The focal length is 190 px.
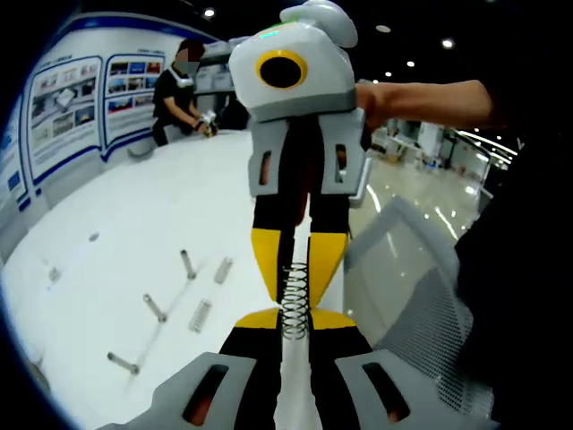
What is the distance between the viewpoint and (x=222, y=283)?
28.1 centimetres

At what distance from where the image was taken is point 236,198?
516 mm

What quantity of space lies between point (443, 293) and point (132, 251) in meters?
0.537

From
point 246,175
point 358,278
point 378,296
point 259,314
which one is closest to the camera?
point 259,314

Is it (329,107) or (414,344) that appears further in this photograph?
(414,344)

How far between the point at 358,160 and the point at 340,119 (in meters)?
0.032

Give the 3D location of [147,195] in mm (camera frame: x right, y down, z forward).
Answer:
(-455, -76, 480)

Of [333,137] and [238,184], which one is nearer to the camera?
[333,137]

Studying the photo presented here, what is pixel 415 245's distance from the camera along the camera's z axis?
24.4cm

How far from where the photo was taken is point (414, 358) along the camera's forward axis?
0.147 metres

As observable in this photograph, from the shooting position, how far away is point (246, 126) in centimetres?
209.6

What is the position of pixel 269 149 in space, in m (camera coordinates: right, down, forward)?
(-0.013, -0.048, 0.123)

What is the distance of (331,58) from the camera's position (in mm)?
69

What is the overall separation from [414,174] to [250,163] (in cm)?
541.3

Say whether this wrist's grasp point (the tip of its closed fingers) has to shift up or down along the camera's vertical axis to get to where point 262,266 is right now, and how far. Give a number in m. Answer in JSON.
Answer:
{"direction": "up", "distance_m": 0.030}

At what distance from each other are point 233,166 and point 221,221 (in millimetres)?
399

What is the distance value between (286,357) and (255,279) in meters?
0.140

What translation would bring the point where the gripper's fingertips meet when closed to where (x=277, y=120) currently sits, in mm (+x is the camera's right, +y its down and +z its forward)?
(-12, -129, 7)

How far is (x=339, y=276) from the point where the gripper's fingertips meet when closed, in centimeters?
22.8

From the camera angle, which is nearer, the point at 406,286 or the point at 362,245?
the point at 406,286

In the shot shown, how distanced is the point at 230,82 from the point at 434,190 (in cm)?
457.9

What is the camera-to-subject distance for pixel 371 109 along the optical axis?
13.8 centimetres

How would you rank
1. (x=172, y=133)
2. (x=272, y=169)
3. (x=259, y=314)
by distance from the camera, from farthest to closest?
1. (x=172, y=133)
2. (x=272, y=169)
3. (x=259, y=314)

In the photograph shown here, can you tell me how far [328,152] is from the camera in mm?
109

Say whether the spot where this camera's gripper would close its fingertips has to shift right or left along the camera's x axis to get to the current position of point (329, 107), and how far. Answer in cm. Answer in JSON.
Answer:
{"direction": "right", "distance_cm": 2.1}

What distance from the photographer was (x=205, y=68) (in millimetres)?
2041

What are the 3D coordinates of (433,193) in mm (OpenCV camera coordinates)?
(3211, -588, 3309)
